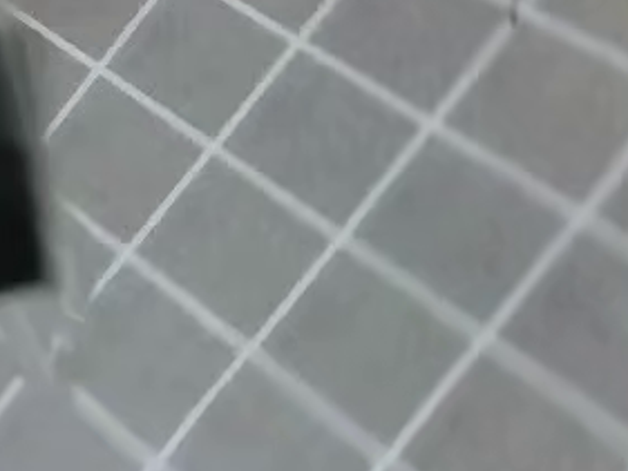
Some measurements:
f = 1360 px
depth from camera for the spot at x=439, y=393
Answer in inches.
~13.5 in
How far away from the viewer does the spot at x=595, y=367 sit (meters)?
~0.337 m
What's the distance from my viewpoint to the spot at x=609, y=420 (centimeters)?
~33.1 cm
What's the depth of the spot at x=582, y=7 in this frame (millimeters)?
~372 mm
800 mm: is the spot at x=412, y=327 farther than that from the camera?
no
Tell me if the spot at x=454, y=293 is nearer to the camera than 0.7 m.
yes
